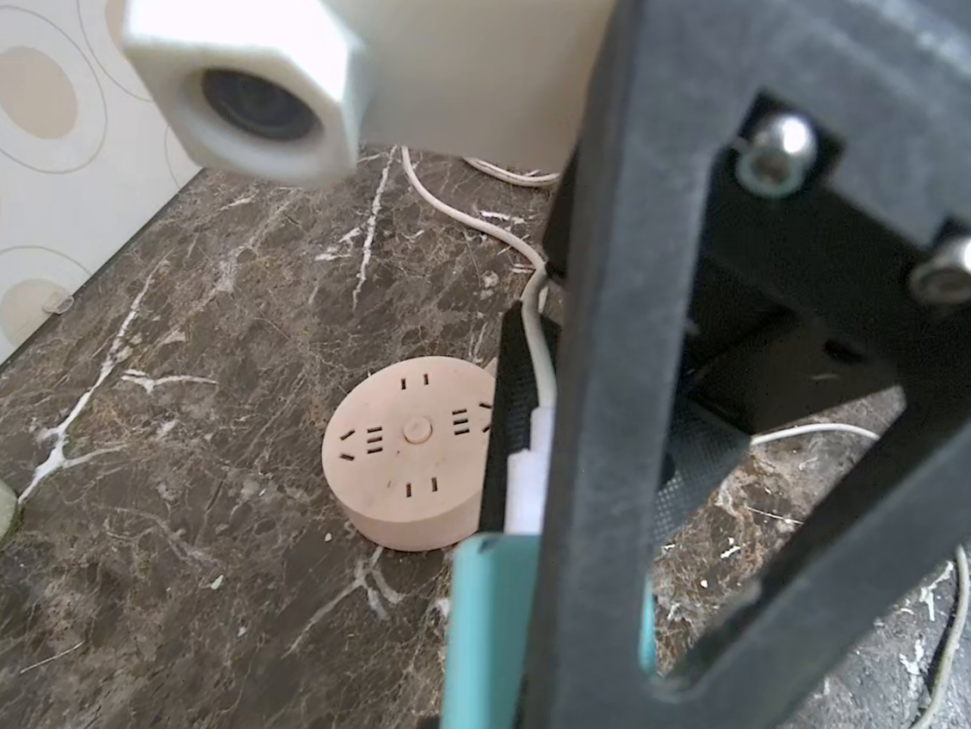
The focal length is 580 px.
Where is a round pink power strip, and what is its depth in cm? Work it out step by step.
Location: (408, 431)
Opposite edges: (392, 548), (416, 357)
Apparent size = √((416 − 392)² + (548 − 357)²) = 193 px
Real size ≈ 10.2 cm
Depth = focal length × real size ÷ apparent size = 580 × 10.2 ÷ 193 = 30.7 cm
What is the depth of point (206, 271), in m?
0.449
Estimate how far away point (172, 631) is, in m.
0.281
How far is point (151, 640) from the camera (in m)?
0.279
